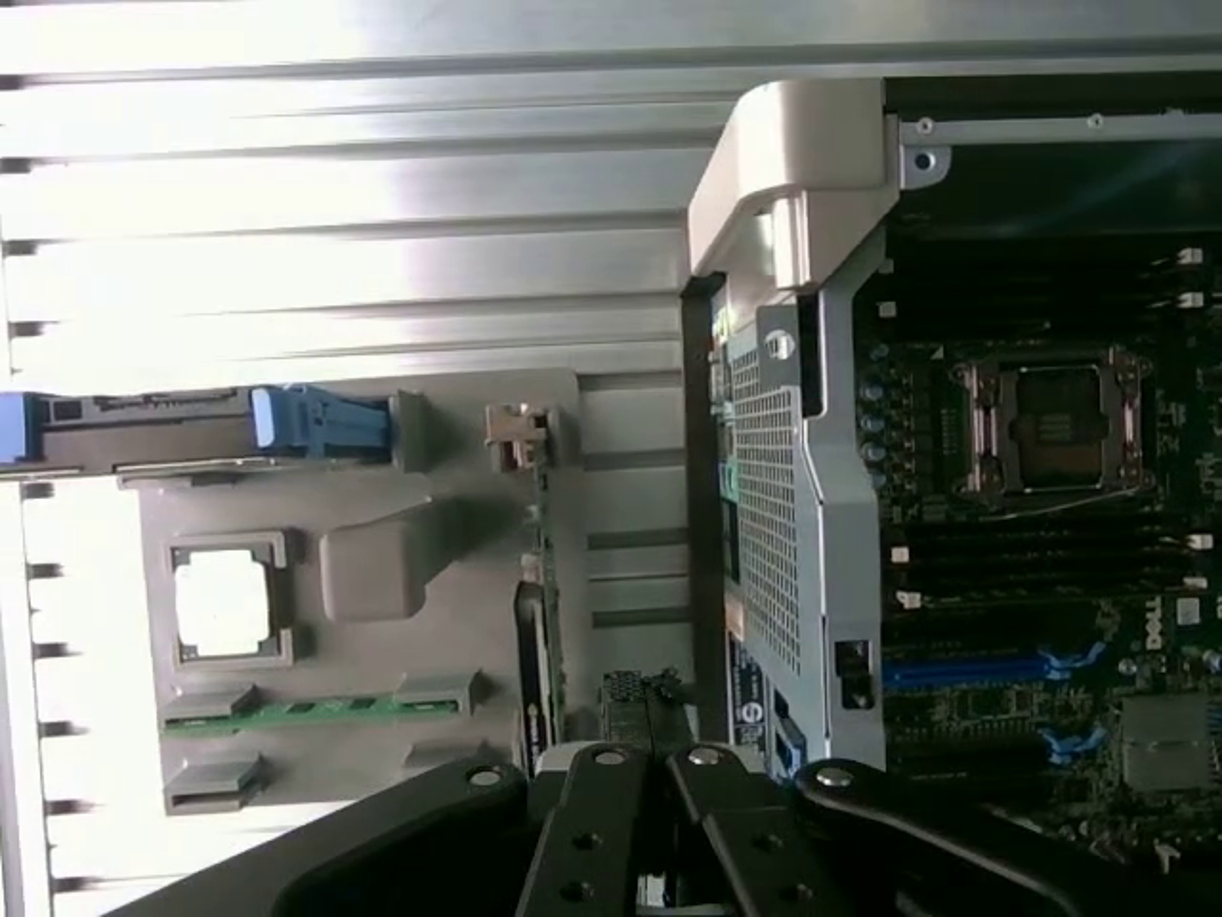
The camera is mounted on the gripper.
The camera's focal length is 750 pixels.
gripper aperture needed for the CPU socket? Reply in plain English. I'd say 0.086m.
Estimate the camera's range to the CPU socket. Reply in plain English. Maybe 0.362m.
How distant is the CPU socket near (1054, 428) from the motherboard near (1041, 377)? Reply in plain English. Roughly 0.026m.
